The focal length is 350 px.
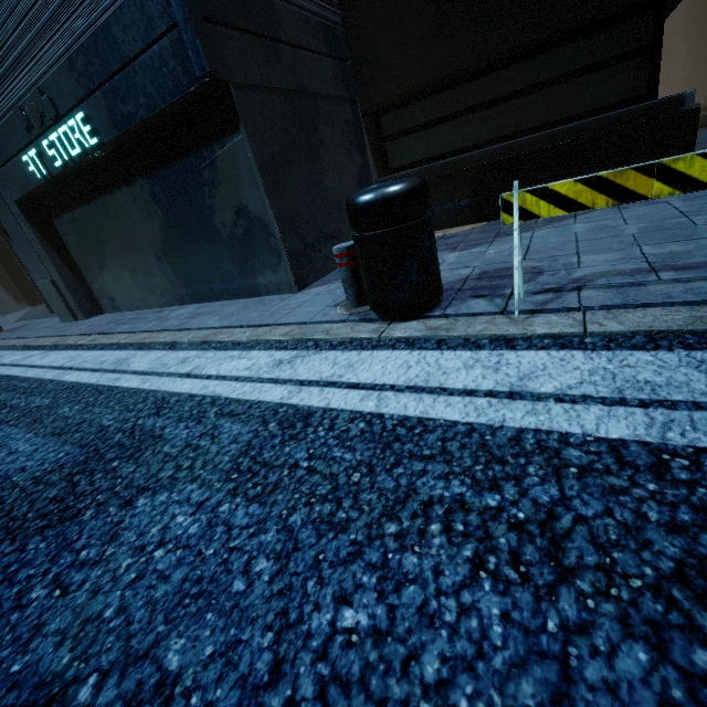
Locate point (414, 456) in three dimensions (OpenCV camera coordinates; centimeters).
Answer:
(24, 41, 141)

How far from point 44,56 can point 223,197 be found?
8.42ft

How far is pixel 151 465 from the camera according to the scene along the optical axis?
1826 mm

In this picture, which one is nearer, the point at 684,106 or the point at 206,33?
the point at 206,33

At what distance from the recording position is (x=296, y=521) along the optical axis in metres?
1.27

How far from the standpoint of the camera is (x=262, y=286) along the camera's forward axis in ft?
15.0

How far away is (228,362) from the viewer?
9.50 feet

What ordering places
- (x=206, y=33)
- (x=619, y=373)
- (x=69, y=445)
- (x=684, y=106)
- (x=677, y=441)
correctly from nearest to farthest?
(x=677, y=441) < (x=619, y=373) < (x=69, y=445) < (x=206, y=33) < (x=684, y=106)

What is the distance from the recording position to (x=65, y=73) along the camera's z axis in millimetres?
4039

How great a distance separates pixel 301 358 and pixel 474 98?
5.11 m

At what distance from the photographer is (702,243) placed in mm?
2514

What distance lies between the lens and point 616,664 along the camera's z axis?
2.40 ft

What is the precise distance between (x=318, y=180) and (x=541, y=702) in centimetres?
503

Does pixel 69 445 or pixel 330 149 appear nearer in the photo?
pixel 69 445

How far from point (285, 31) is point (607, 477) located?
534 centimetres

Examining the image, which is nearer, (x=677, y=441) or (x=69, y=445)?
(x=677, y=441)

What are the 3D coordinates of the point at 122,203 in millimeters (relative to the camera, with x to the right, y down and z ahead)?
(-3312, -2142, 5059)

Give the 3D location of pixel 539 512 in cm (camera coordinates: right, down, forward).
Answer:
(56, 48, 107)

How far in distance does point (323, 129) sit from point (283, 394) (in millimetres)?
4168

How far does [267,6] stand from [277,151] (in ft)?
4.97

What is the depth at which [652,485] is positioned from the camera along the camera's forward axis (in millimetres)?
1059

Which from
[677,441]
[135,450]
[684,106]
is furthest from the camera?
[684,106]

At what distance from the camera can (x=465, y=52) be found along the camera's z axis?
464 cm
